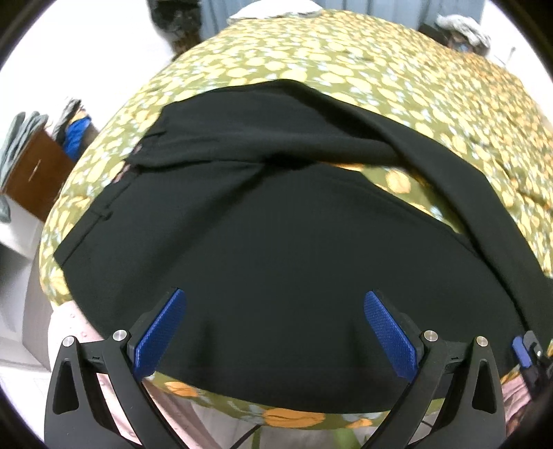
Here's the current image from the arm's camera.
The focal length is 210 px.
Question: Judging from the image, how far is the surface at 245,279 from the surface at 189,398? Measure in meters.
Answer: 0.133 meters.

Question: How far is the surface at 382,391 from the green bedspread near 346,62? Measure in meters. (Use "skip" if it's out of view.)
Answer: 0.589 meters.

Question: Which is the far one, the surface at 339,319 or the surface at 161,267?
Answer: The surface at 161,267.

